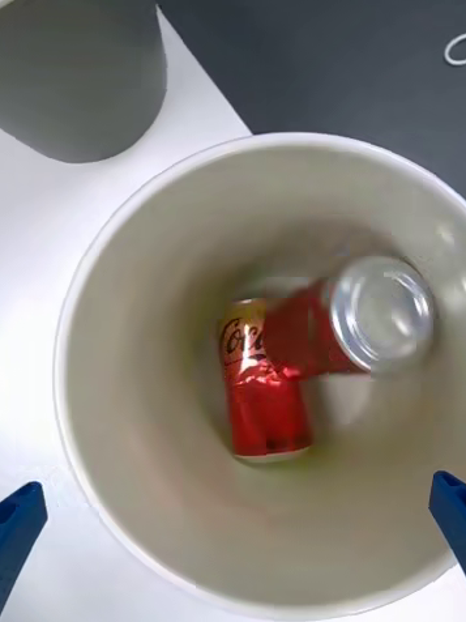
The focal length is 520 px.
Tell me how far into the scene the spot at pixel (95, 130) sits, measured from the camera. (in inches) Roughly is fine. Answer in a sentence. From where the picture was taken, the spot at pixel (95, 130) is about 17 inches away.
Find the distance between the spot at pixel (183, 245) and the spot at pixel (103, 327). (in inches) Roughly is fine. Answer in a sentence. The estimated distance from the spot at pixel (103, 327) to the spot at pixel (183, 245) is 3 inches.
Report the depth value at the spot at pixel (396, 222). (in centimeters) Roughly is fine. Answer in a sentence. The camera sees the spot at pixel (396, 222) at a depth of 26 centimeters.
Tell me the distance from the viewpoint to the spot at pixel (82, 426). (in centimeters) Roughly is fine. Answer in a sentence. From the viewpoint of this photo, the spot at pixel (82, 426) is 23 centimeters away.
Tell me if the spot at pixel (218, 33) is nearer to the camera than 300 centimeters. Yep.
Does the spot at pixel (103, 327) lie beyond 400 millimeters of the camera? Nope.
